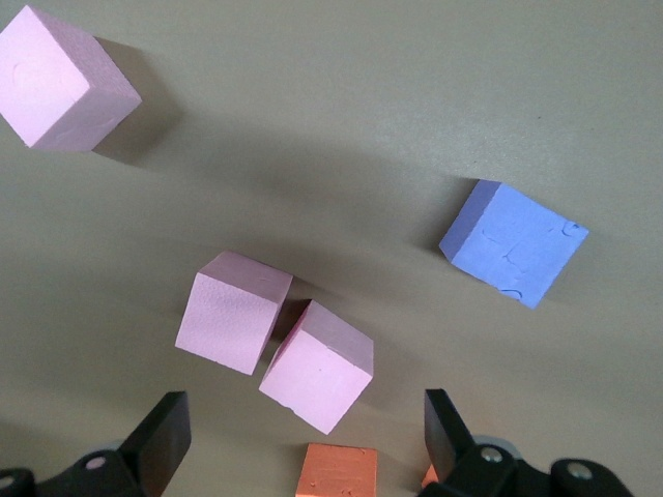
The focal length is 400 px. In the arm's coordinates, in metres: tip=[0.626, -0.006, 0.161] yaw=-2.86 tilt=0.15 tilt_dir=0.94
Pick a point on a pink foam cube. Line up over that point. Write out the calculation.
Pink foam cube: pixel (321, 368)
Where the gripper would land: (343, 280)
Gap right in the image: about -0.010 m
Gap up in the image: about -0.047 m
Image right, in the arm's axes = (cos(yaw), sin(yaw)) = (cos(-2.86), sin(-2.86)) = (-0.961, -0.278)
Image up, in the arm's axes = (-sin(yaw), cos(yaw)) = (0.278, -0.961)
Move = gap right * image right + gap up * image up = -0.010 * (-0.961, -0.278) + (-0.047) * (0.278, -0.961) = (-0.003, 0.048) m
New position = tip + move = (0.626, -0.006) + (-0.003, 0.048) = (0.623, 0.042) m
Distance to move = sqrt((-0.003)^2 + 0.048^2) = 0.048 m
Already lined up (within 0.02 m)? 0.048 >= 0.02, so no
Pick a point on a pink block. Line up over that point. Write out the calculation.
Pink block: pixel (238, 292)
Where the gripper would land: (343, 280)
Gap right in the image: about -0.065 m
Gap up in the image: about 0.008 m, ignoring height (the point only appears below the landing spot because of the viewpoint)
Image right, in the arm's axes = (cos(yaw), sin(yaw)) = (cos(-2.86), sin(-2.86)) = (-0.961, -0.278)
Image up, in the arm's axes = (-sin(yaw), cos(yaw)) = (0.278, -0.961)
Move = gap right * image right + gap up * image up = -0.065 * (-0.961, -0.278) + 0.008 * (0.278, -0.961) = (0.065, 0.010) m
New position = tip + move = (0.626, -0.006) + (0.065, 0.010) = (0.691, 0.004) m
Distance to move = sqrt(0.065^2 + 0.010^2) = 0.066 m
Already lined up (within 0.02 m)? 0.066 >= 0.02, so no
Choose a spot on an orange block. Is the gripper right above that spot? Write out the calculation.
Orange block: pixel (335, 471)
Where the gripper would land: (343, 280)
Gap right in the image: about -0.005 m
Gap up in the image: about -0.157 m
Image right, in the arm's axes = (cos(yaw), sin(yaw)) = (cos(-2.86), sin(-2.86)) = (-0.961, -0.278)
Image up, in the arm's axes = (-sin(yaw), cos(yaw)) = (0.278, -0.961)
Move = gap right * image right + gap up * image up = -0.005 * (-0.961, -0.278) + (-0.157) * (0.278, -0.961) = (-0.039, 0.152) m
New position = tip + move = (0.626, -0.006) + (-0.039, 0.152) = (0.587, 0.146) m
Distance to move = sqrt((-0.039)^2 + 0.152^2) = 0.157 m
Lined up (within 0.02 m)? 0.157 >= 0.02, so no
